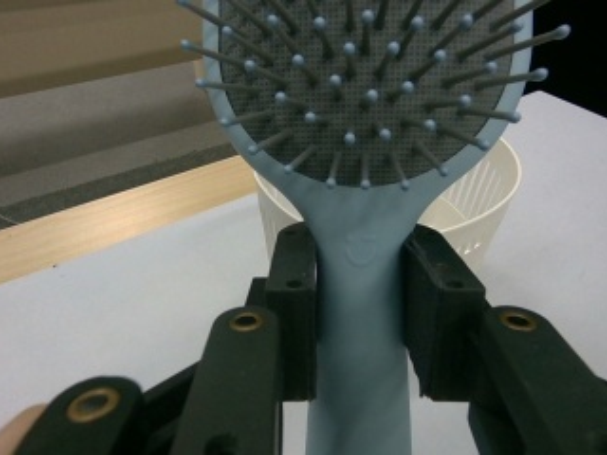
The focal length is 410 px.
Which is closer to where the photo was taken from, the spot at <469, 363> or the spot at <551, 315>? The spot at <469, 363>
What's the distance from my viewpoint to the spot at <52, 205>? [mm] 1449mm
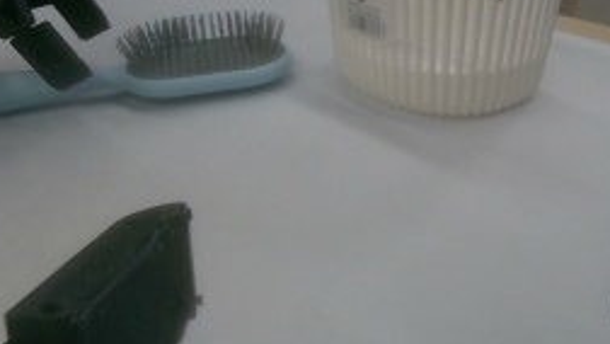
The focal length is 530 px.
Which is closer to where the photo was taken from, the spot at <124, 279> or the spot at <216, 231>? The spot at <124, 279>
What's the distance from my viewpoint to the spot at <601, 44>? [mm] 389mm
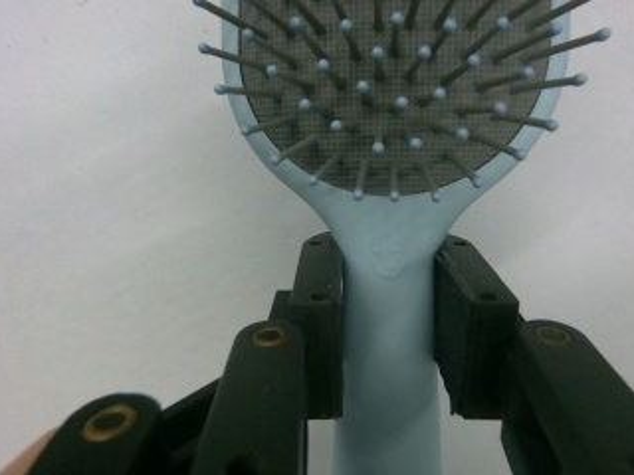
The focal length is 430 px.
Which is closer to where the photo was taken from, the spot at <234, 97> or the spot at <539, 278>? The spot at <234, 97>
What's the distance from my viewpoint to the spot at <331, 125>? [mm] 81mm
